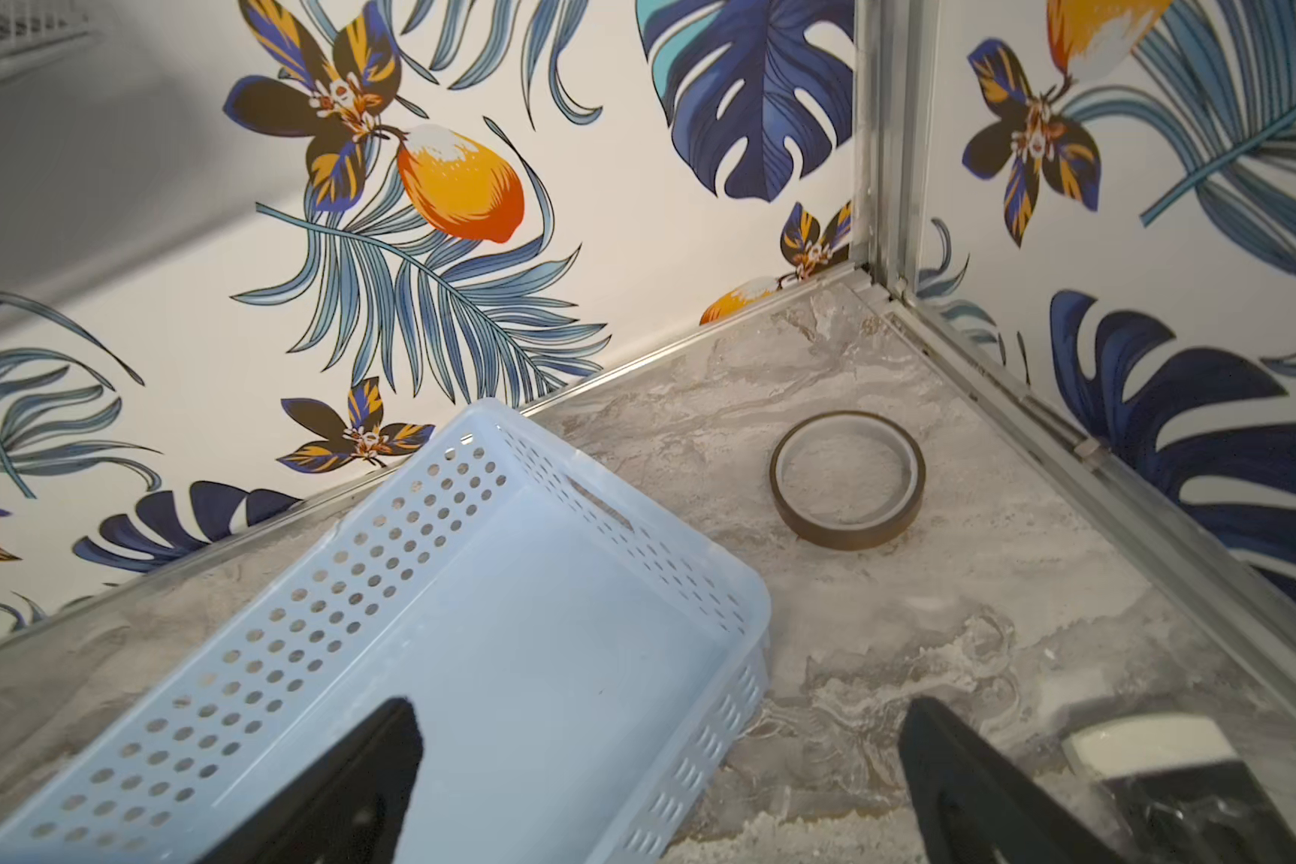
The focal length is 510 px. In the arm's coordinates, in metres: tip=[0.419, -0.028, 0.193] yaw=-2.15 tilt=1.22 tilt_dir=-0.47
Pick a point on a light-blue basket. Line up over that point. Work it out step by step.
Light-blue basket: pixel (506, 593)
Spot straight below the gripper: (789, 850)
Error right in the picture ≈ -0.170 m
Error up in the picture ≈ 0.136 m
Picture right, in the arm's axes = (cos(yaw), sin(yaw)) = (cos(-2.15), sin(-2.15)) = (-0.547, -0.837)
Picture up, in the arm's axes = (-sin(yaw), cos(yaw)) = (0.837, -0.547)
Move = error right × picture right + error up × picture up = -0.170 × (-0.547, -0.837) + 0.136 × (0.837, -0.547) = (0.207, 0.068) m
Target = tip + move = (0.419, -0.028) + (0.207, 0.068) = (0.626, 0.040) m
Length of the move = √(0.207² + 0.068²) = 0.218 m
Lined up already (within 0.02 m)? 0.218 ≥ 0.02, so no
